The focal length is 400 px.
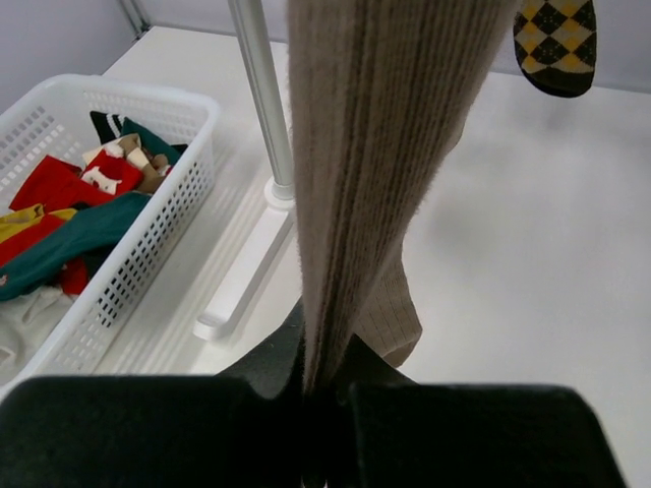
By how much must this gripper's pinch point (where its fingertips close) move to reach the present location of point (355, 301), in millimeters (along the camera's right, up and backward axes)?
(9, 11, 79)

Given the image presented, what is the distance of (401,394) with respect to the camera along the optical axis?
0.111 feet

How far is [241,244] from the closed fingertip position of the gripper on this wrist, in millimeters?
317

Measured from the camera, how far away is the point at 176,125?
46.9 centimetres

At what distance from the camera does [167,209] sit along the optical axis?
1.310ft

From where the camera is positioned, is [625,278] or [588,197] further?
[588,197]

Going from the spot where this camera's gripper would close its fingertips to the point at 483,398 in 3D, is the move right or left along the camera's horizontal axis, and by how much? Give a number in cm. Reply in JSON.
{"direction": "right", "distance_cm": 1.7}

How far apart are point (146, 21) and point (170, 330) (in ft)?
2.23

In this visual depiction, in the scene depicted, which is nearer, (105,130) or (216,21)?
(105,130)

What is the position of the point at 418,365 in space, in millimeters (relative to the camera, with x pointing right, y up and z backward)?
(84, -106, -357)

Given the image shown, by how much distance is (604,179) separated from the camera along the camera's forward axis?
0.44 metres

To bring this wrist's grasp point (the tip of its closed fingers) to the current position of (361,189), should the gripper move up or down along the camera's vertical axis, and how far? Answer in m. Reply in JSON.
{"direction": "up", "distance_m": 0.029}

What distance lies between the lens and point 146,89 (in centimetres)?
45.5

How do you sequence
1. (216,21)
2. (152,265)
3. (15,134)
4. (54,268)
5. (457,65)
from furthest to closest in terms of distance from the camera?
(216,21) → (15,134) → (152,265) → (54,268) → (457,65)

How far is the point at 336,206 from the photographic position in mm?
59

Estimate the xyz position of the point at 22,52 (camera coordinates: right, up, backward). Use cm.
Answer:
(-47.6, 30.7, -62.0)

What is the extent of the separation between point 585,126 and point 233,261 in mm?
460

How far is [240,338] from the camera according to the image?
0.39 metres

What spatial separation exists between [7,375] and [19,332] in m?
0.05

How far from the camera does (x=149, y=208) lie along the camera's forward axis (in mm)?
357

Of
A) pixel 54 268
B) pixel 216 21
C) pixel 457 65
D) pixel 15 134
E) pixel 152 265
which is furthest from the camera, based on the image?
pixel 216 21

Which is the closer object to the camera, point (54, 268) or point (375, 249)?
point (375, 249)

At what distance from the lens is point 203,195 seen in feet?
1.57

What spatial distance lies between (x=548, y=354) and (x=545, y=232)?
0.13 m

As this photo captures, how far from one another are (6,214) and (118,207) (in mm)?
159

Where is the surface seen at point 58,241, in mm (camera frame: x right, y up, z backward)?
(-267, 6, -395)

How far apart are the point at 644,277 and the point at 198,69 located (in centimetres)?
66.6
